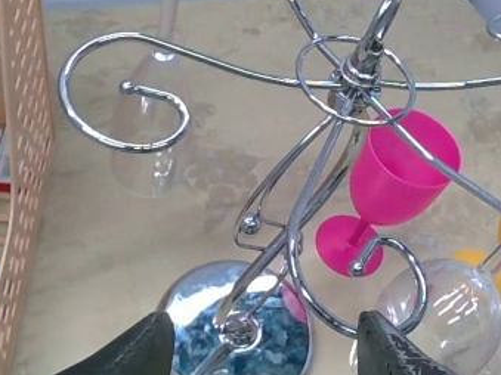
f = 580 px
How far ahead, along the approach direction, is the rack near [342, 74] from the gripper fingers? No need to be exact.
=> 14 cm along the approach axis.
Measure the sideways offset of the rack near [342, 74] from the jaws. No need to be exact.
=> I'd say 3 cm to the right.
